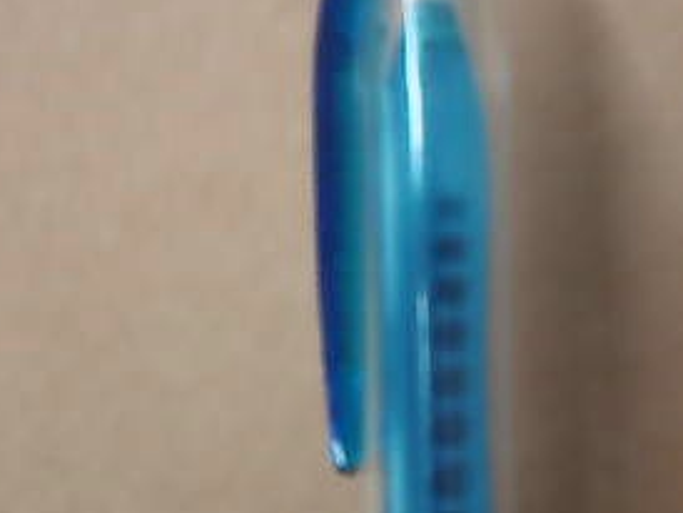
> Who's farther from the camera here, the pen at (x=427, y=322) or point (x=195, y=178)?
point (x=195, y=178)
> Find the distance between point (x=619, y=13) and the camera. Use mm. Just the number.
122
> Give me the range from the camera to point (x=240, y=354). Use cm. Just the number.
13.8
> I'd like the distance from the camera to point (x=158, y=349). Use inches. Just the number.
5.6
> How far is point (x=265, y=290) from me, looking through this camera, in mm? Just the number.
137
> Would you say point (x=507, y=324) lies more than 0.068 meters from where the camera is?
Yes
